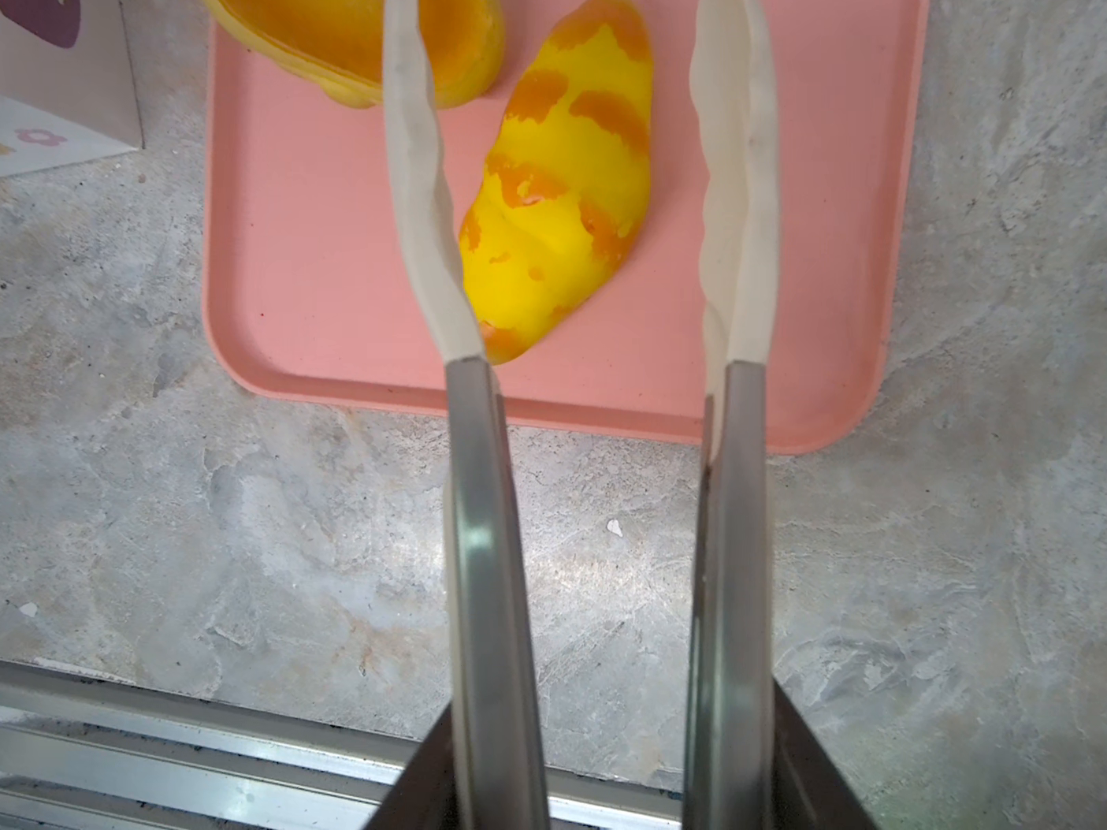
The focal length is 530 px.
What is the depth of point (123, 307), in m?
0.234
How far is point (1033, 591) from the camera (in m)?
0.207
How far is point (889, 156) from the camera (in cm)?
19.6
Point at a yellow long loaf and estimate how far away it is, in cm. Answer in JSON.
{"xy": [562, 201], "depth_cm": 17.3}
